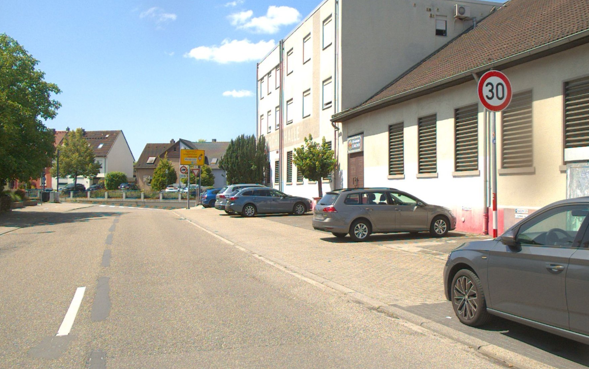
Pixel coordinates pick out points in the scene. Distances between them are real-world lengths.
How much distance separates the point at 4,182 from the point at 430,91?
2585cm

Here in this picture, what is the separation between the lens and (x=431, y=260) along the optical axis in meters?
11.5

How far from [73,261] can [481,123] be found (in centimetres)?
1242

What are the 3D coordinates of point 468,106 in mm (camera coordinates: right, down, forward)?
(5794, -2470, 17921)

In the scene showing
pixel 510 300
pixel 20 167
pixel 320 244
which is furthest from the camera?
pixel 20 167

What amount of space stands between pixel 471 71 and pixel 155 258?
1073 centimetres

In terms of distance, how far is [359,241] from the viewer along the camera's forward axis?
15242 mm

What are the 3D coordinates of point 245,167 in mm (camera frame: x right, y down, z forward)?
(-3760, -1256, 41149)

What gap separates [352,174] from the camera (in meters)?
27.0

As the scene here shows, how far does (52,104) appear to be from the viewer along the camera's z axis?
3335 cm

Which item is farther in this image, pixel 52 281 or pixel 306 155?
pixel 306 155

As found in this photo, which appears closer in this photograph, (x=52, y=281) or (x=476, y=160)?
(x=52, y=281)

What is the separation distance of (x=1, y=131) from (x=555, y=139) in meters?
24.3

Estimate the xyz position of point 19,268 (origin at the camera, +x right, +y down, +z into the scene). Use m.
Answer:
(-5.51, 1.59, 10.86)

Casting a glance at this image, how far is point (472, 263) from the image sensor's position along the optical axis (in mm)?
6177

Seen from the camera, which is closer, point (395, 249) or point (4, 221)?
point (395, 249)

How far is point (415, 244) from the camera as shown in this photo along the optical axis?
14.3m

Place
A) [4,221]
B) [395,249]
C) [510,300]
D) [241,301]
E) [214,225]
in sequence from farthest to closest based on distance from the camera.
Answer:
1. [4,221]
2. [214,225]
3. [395,249]
4. [241,301]
5. [510,300]

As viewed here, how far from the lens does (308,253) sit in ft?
42.1

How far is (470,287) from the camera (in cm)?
618

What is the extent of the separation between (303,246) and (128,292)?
22.7 ft

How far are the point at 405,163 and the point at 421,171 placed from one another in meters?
1.12

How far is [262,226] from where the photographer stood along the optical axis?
70.3 ft
